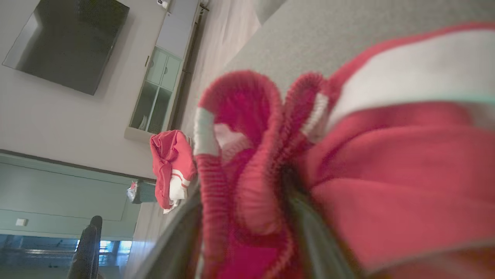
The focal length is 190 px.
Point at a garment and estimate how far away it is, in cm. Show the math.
Pixel: (174, 167)
Endpoints: (170, 131), (177, 202)
Size in pixels = sqrt((177 - 170)^2 + (202 - 131)^2) = 71 px
True size: about 14.9 cm
Distance = focal length * true size / size in pixels = 190 * 14.9 / 71 = 39.9 cm
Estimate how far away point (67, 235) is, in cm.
190.8
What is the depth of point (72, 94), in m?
1.854
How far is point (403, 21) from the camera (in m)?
0.100
